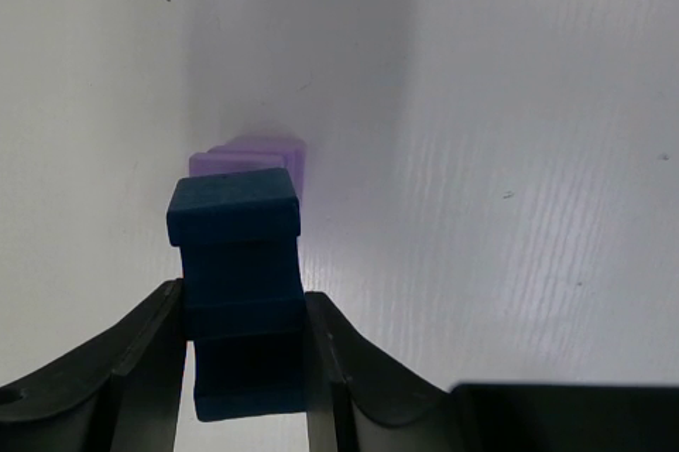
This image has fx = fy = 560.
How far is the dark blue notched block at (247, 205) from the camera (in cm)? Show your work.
Actual size ≈ 2.9 cm
Endpoints: (169, 212), (298, 202)
Apparent size = √((298 - 169)² + (212 - 202)²) = 129 px
Depth = focal length × actual size / apparent size = 560 × 2.9 / 129 = 12.6 cm
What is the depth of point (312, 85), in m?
0.224
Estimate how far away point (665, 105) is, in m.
0.216
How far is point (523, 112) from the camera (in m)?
0.221
